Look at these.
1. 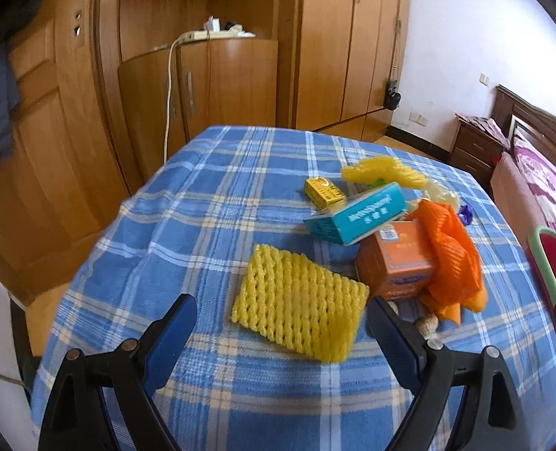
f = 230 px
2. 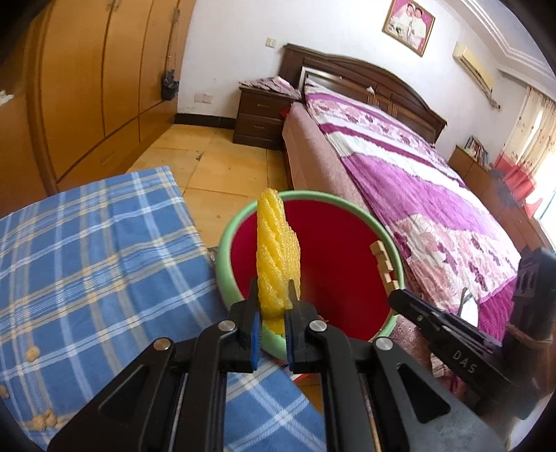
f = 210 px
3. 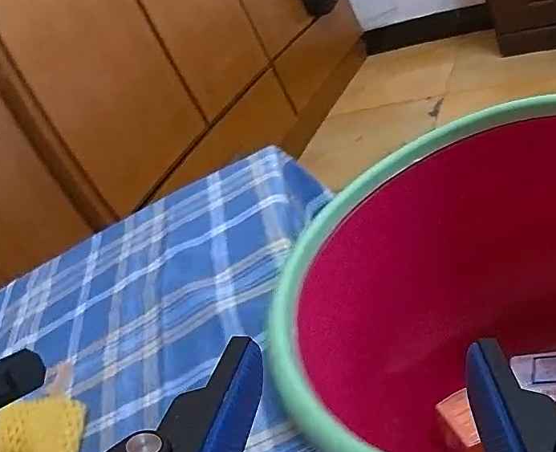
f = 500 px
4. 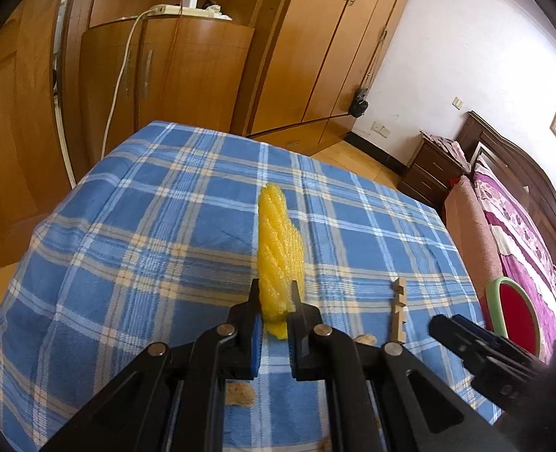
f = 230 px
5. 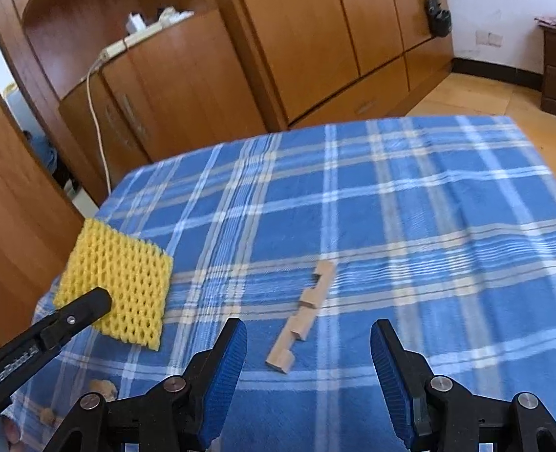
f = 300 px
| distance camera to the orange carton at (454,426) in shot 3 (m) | 0.339 |
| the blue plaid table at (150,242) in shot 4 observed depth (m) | 0.169 |
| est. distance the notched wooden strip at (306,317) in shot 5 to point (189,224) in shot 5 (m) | 0.170 |
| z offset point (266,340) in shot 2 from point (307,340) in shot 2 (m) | 0.096 |
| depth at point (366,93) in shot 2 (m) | 1.619 |
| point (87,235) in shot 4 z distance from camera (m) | 0.146 |
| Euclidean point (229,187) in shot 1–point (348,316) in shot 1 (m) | 0.193 |
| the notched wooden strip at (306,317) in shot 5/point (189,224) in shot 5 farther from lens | point (189,224) in shot 5 |
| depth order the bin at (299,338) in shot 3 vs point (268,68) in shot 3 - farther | point (268,68) in shot 3 |
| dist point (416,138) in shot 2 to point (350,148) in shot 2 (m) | 1.386 |
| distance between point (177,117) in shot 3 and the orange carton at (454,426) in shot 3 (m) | 1.071 |
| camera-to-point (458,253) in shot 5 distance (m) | 0.171 |
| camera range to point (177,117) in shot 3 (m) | 1.239 |
